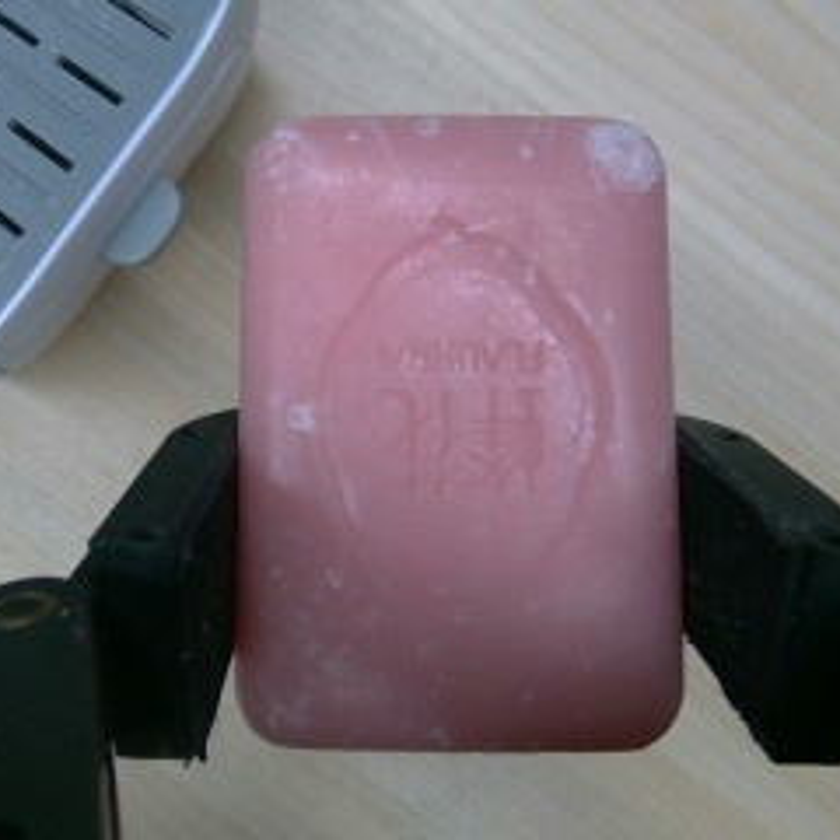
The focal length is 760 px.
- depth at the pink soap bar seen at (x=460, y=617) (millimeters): 84
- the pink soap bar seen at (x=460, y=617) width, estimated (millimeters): 49
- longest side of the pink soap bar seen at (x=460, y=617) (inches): 2.8
